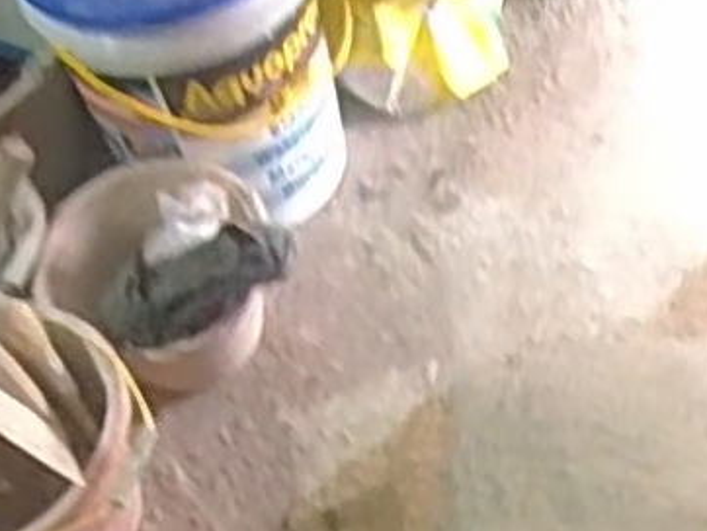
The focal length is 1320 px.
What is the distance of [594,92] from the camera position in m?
1.69

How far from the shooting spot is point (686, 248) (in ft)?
4.92

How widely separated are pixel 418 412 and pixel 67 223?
0.43 meters

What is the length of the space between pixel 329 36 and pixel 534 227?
0.33m

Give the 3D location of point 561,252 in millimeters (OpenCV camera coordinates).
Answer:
(243, -15, 1529)

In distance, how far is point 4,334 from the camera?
127.7 centimetres

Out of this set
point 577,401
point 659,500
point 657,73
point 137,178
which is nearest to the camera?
point 659,500

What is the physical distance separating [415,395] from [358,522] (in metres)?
0.17

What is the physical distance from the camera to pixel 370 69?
62.29 inches

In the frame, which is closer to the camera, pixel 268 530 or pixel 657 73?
pixel 268 530

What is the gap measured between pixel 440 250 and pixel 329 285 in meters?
0.14

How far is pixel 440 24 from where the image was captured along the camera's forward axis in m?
1.69

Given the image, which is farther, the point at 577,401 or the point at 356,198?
the point at 356,198

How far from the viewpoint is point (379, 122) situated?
167.8cm

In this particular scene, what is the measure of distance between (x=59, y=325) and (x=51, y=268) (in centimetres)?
15.2

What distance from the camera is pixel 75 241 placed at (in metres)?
1.48

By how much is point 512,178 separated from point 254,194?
34.9 cm

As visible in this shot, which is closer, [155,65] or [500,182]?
[155,65]

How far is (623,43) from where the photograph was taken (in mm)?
1723

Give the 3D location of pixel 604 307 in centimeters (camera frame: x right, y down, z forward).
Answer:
(28.2, 4.7, 146.4)

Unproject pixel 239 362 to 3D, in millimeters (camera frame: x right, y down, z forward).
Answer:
(-127, 109, 1504)

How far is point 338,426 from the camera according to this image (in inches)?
56.86

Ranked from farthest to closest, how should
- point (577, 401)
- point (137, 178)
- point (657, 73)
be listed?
point (657, 73)
point (137, 178)
point (577, 401)
